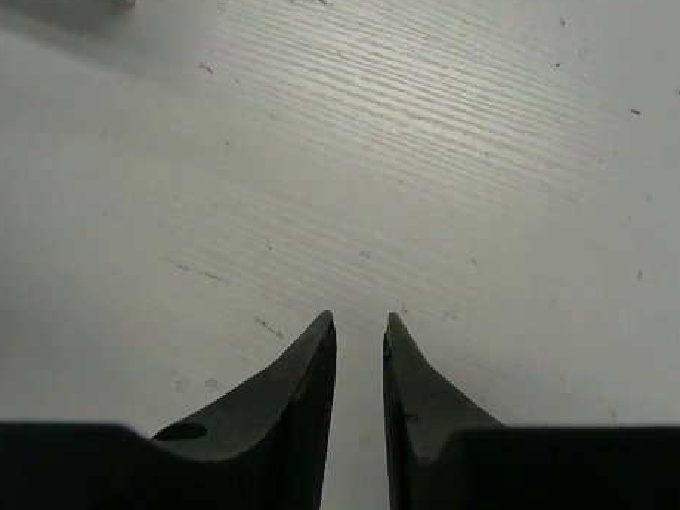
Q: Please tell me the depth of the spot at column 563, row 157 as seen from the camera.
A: It's 25.4 cm away.
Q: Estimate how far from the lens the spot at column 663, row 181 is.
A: Around 24.8 cm.
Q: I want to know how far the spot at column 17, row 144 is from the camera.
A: Maybe 29.3 cm.
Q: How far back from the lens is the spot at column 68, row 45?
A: I'd say 28.6 cm.
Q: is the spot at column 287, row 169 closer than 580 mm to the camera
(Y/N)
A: Y
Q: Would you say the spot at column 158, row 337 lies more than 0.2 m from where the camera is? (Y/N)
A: Y
